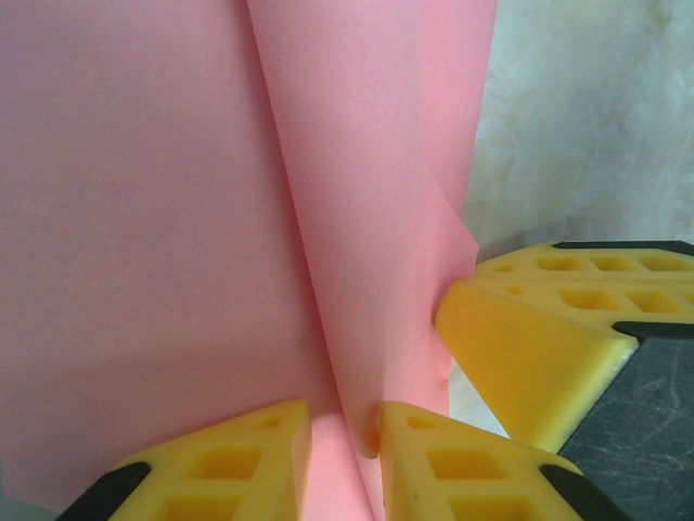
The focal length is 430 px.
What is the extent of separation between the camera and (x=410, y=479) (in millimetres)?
60

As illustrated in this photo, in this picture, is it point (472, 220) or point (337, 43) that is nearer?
point (337, 43)

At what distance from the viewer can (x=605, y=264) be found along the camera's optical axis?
10.5 cm

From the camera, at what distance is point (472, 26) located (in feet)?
0.314

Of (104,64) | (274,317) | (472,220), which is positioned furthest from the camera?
(472,220)

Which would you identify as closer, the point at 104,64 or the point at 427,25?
the point at 104,64

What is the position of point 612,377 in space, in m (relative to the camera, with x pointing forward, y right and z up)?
(0.069, 0.044, -0.018)

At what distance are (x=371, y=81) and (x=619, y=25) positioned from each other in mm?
107

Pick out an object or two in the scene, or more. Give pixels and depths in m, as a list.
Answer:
- paper [163, 216]: 0.067 m

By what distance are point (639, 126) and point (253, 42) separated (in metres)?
0.158

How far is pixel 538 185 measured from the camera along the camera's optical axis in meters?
0.128

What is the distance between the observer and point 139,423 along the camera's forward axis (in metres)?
0.073

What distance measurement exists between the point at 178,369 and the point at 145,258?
0.021m

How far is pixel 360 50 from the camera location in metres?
0.077

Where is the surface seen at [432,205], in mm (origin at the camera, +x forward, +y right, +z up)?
(101, 22, 14)

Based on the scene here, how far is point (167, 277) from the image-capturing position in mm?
69

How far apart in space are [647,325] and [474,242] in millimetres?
46

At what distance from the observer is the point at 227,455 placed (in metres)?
0.071
